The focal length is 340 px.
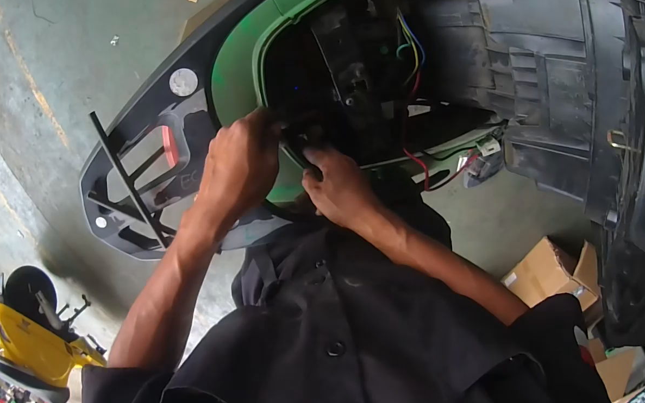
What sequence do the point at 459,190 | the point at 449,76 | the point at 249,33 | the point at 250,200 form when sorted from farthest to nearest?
the point at 459,190 > the point at 449,76 > the point at 249,33 > the point at 250,200

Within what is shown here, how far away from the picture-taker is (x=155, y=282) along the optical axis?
29.2 cm

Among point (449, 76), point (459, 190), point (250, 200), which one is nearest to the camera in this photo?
point (250, 200)

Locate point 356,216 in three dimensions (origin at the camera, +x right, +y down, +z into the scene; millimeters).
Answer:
(40, 17, 383)

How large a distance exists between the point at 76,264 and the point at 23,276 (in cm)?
45.4

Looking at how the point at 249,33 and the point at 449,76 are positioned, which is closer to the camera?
the point at 249,33

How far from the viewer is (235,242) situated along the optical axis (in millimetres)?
438

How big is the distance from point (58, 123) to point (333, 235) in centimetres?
156.2

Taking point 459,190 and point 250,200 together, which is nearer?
point 250,200

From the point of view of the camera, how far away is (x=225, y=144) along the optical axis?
1.027 ft

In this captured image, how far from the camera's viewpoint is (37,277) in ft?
5.467

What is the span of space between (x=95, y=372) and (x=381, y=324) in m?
0.282

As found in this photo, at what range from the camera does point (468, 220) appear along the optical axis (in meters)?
1.671

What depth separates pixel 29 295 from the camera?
1.519 m

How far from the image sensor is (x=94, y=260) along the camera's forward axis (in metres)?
1.741

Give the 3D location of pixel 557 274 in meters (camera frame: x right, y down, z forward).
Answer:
(1.294, 0.368, 1.456)

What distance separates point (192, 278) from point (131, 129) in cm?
18.8

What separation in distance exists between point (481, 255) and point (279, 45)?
69.00 inches

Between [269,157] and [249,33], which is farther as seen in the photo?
[249,33]

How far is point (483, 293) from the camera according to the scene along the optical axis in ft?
1.036

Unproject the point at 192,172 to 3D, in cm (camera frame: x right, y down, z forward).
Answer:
(-15.5, -3.6, 37.9)

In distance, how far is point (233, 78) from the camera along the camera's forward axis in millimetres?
403

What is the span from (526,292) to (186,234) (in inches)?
83.78
